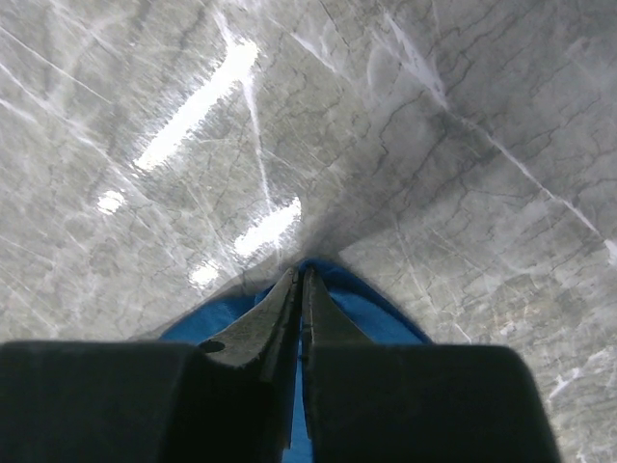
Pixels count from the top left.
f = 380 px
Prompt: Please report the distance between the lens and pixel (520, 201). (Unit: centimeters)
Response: 12.9 centimetres.

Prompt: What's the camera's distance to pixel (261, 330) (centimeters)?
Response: About 8.6 centimetres.

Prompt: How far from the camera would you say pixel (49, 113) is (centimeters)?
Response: 13.2 centimetres or so.

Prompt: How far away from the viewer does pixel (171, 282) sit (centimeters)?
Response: About 17.8 centimetres.

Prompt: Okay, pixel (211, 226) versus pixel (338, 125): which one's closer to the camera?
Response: The nearer one is pixel (338, 125).

